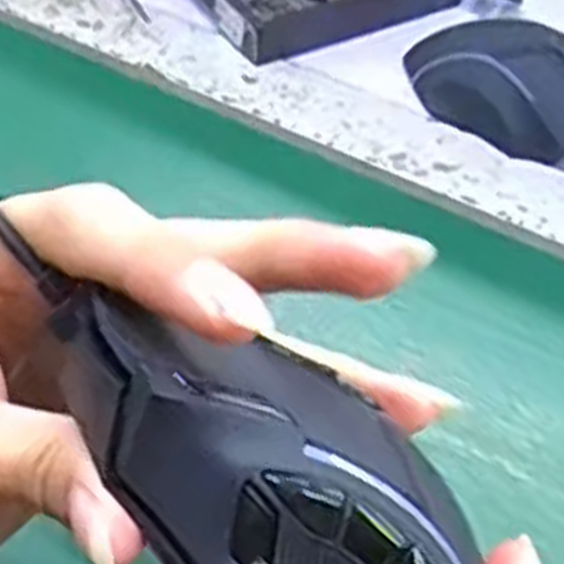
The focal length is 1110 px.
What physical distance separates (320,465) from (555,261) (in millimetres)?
336

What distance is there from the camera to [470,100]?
54.3 centimetres

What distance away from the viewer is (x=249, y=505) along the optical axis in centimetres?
18.1

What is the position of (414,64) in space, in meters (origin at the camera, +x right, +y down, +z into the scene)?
(0.066, -0.109, 0.579)

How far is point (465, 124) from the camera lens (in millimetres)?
550

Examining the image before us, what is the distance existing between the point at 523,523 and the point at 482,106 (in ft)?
0.721

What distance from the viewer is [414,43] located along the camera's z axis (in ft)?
1.938

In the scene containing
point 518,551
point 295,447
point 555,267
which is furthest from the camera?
point 555,267

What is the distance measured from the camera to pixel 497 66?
1.763 ft

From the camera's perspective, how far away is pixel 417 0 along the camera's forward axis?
610 mm

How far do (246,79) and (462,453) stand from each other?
240 millimetres

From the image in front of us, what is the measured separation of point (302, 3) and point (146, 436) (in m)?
0.440

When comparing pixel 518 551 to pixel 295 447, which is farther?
pixel 518 551

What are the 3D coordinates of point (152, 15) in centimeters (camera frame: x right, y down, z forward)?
(-6.9, -14.1, 59.7)

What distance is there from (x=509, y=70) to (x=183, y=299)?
0.389 meters

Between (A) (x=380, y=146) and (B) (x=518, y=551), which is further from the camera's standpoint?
(A) (x=380, y=146)

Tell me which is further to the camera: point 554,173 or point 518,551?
point 554,173

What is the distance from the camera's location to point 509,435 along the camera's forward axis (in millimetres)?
421

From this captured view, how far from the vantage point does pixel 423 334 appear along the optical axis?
451mm

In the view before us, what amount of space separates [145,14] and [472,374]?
27.8 cm

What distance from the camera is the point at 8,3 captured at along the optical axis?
0.596 metres

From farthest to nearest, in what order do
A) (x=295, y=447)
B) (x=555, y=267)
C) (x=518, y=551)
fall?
(x=555, y=267) → (x=518, y=551) → (x=295, y=447)

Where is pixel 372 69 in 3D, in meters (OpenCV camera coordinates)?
(0.045, -0.107, 0.579)
